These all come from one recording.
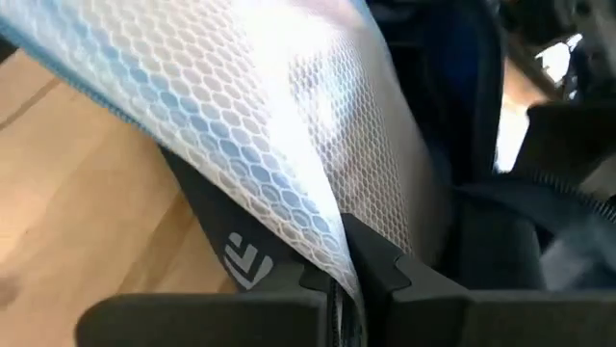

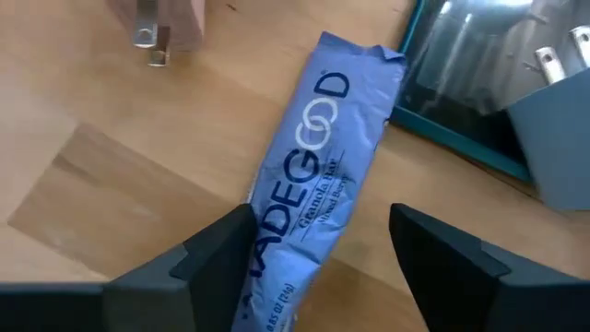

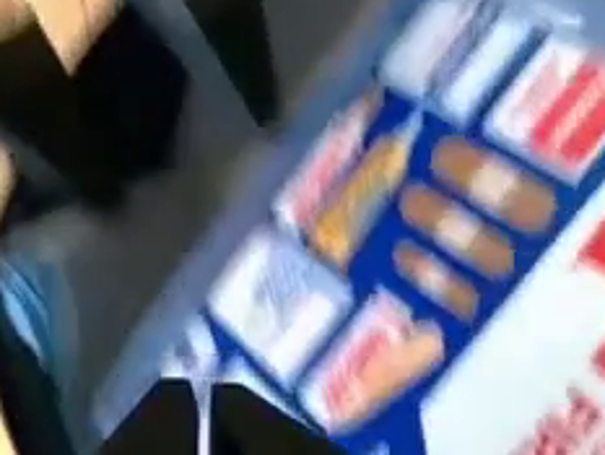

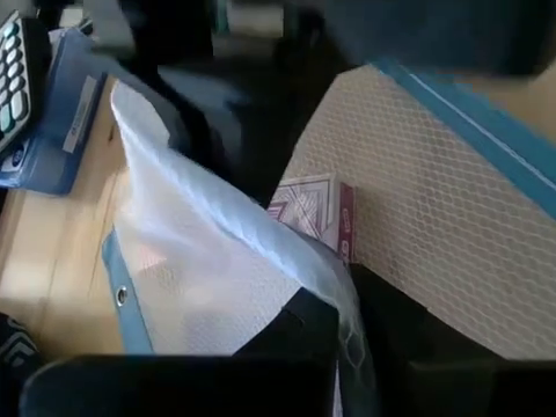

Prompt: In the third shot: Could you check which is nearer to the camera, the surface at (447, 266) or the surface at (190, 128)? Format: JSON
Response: {"estimate": "surface at (447, 266)"}

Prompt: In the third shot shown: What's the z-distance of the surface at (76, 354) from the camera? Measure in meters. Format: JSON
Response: {"estimate_m": 0.230}

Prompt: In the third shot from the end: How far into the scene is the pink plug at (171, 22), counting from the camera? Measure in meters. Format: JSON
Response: {"estimate_m": 0.103}

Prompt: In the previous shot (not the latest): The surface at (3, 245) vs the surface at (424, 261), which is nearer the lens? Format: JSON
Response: {"estimate": "surface at (424, 261)"}

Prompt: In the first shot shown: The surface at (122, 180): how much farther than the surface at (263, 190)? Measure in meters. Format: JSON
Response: {"estimate_m": 0.076}

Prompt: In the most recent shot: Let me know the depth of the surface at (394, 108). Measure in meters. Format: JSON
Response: {"estimate_m": 0.186}

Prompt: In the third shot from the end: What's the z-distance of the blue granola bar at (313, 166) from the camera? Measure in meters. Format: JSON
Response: {"estimate_m": 0.099}

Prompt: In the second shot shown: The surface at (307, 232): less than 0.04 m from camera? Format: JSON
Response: {"estimate": false}

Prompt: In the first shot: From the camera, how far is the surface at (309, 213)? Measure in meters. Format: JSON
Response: {"estimate_m": 0.079}

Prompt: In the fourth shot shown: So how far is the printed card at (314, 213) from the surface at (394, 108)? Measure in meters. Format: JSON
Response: {"estimate_m": 0.067}

